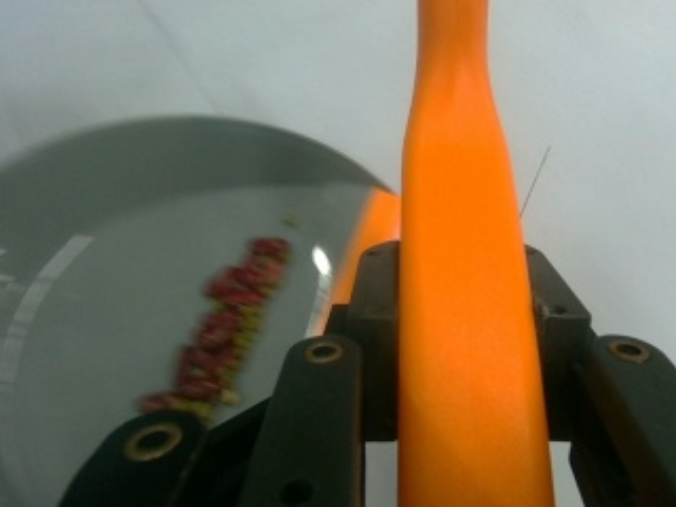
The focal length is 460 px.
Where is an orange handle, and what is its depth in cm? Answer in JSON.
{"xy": [474, 461], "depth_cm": 6.6}
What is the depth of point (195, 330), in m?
0.181
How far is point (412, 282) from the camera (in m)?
0.081
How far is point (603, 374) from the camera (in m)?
0.067
